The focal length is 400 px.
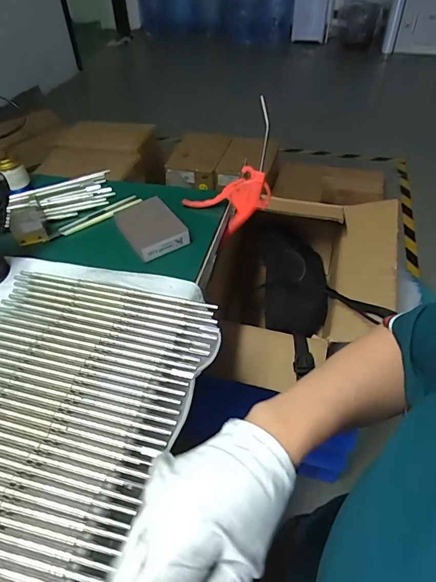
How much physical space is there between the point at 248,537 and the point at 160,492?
6.4 cm

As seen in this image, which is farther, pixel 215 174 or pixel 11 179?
pixel 215 174

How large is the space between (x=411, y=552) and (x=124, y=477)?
0.22m

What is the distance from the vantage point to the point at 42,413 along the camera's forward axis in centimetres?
37.7

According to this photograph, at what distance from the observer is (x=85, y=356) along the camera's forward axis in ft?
1.37

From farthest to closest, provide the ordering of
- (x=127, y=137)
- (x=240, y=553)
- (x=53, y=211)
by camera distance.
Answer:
(x=127, y=137) > (x=53, y=211) > (x=240, y=553)

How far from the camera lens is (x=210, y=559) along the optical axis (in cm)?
23.0

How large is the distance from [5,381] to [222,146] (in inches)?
42.90

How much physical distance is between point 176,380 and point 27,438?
0.463 feet

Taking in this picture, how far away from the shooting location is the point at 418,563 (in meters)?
0.20

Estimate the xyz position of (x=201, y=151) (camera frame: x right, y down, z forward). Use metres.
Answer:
(-0.055, -0.475, 1.369)

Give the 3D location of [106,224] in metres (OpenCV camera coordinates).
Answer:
(-0.159, -0.096, 0.576)

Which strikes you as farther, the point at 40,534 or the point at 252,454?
the point at 40,534

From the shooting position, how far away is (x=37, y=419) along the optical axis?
1.222 ft

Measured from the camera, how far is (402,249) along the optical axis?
1585mm

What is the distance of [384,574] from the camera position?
20.6cm

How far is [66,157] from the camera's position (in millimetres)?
1462

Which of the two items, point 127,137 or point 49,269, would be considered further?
point 127,137

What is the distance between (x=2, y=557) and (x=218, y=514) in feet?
0.59

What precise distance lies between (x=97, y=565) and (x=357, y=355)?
256 millimetres

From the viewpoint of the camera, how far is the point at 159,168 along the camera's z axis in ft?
4.78

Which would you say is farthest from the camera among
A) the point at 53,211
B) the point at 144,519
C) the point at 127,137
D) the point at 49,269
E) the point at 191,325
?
the point at 127,137

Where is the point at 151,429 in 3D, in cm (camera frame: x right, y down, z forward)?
(-5.9, 12.3, 35.9)
